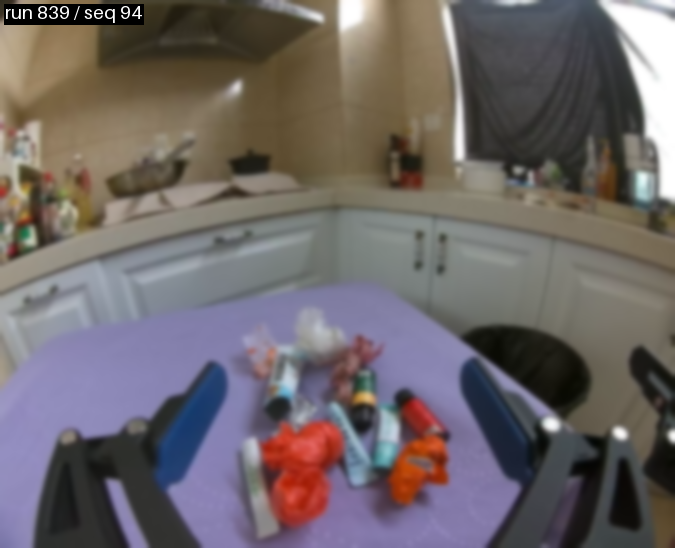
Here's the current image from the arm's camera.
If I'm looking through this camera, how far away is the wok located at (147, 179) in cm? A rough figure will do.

74 cm.

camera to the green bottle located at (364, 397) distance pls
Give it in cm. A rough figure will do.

26 cm.

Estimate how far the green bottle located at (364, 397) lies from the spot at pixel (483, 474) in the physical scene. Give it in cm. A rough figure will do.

14 cm.

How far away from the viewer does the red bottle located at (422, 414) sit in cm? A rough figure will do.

23 cm.

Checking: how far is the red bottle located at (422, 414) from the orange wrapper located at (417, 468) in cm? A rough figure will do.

7 cm.

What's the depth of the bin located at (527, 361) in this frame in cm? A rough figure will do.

49 cm.

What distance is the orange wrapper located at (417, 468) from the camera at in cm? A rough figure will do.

16 cm.

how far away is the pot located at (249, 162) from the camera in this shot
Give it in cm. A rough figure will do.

104 cm.

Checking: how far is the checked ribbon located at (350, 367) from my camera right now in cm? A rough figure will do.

30 cm.

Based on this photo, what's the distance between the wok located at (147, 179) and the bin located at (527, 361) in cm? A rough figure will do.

115 cm.

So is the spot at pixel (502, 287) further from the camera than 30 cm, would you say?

Yes.

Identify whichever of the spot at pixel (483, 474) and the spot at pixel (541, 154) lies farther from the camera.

The spot at pixel (541, 154).

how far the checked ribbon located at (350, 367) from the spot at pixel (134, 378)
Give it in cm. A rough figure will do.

29 cm.

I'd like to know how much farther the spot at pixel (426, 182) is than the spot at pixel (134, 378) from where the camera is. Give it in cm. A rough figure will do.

103 cm.

